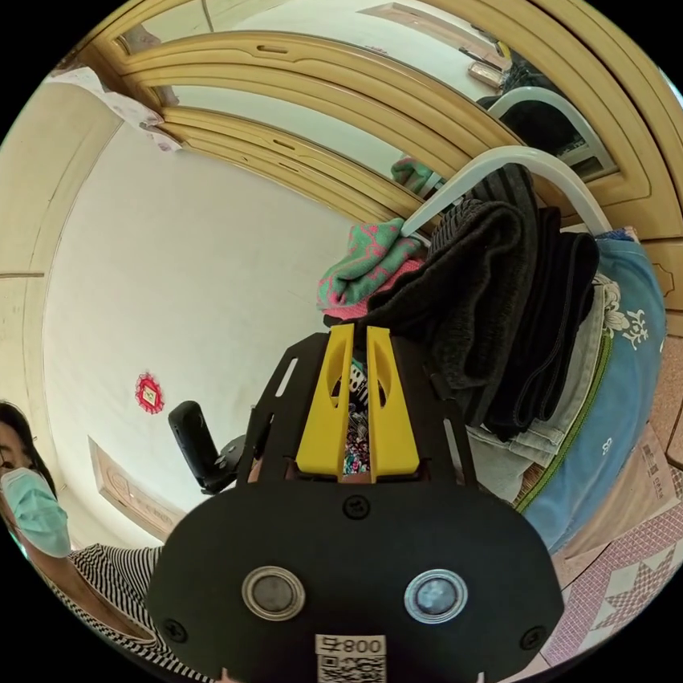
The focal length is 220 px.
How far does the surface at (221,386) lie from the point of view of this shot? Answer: 975 millimetres
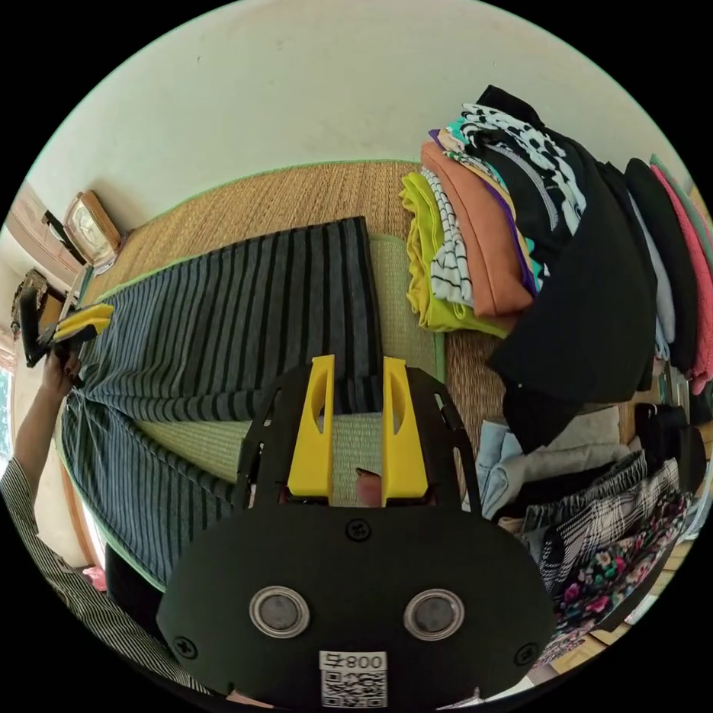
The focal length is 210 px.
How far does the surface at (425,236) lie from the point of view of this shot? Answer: 203 millimetres
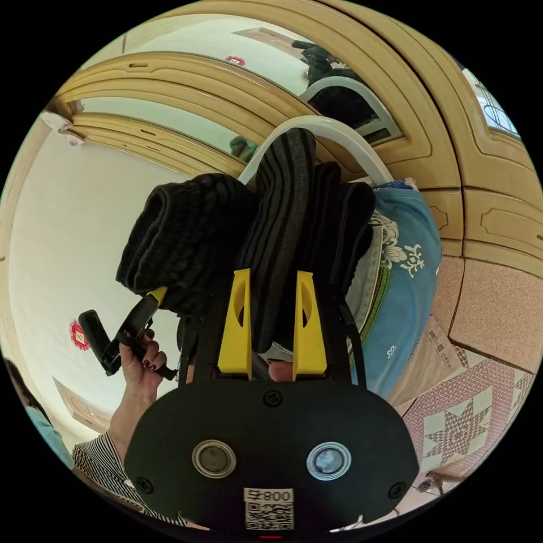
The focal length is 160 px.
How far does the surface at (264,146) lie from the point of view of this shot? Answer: 227 millimetres
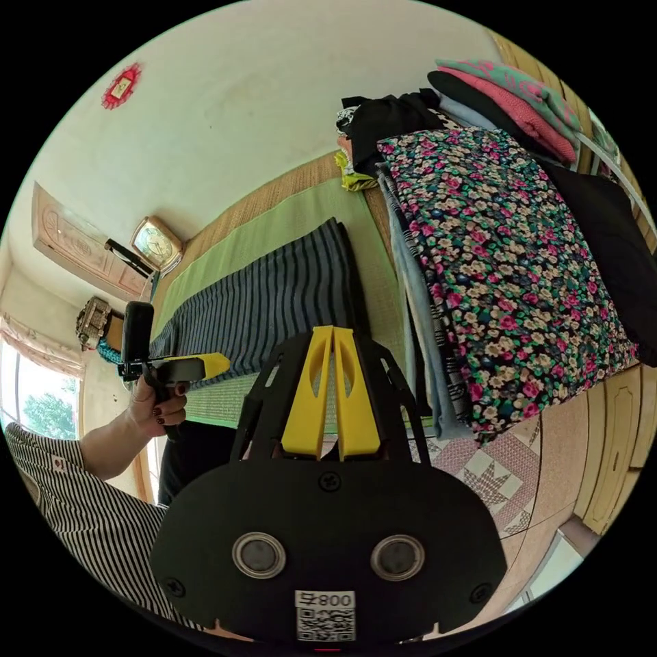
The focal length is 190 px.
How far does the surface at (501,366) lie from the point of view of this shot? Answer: 131 millimetres
